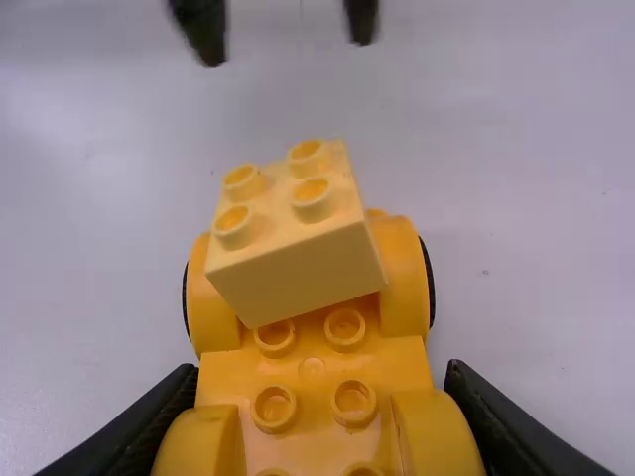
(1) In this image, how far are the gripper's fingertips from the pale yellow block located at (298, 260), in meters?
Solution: Around 0.038m
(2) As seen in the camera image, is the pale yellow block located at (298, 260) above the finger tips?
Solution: Yes
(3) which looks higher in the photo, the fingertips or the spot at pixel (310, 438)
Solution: The fingertips
